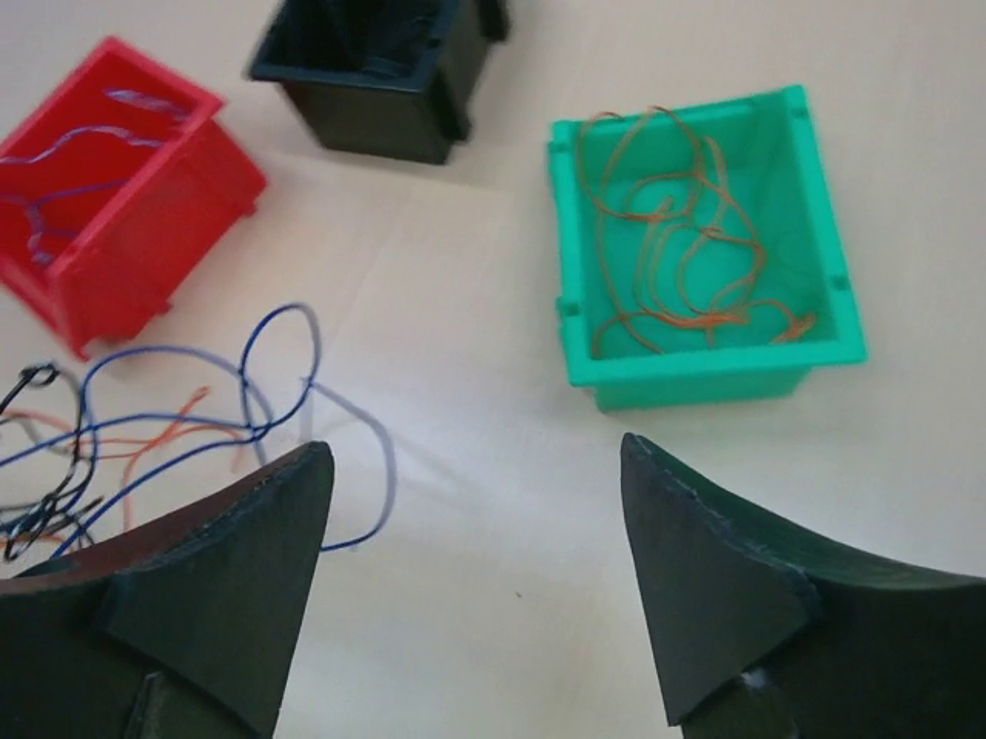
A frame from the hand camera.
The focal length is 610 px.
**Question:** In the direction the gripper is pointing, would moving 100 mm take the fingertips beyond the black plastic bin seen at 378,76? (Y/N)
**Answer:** N

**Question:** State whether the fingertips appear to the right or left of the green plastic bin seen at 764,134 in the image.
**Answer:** left

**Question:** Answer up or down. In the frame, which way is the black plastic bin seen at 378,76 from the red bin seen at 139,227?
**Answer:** up

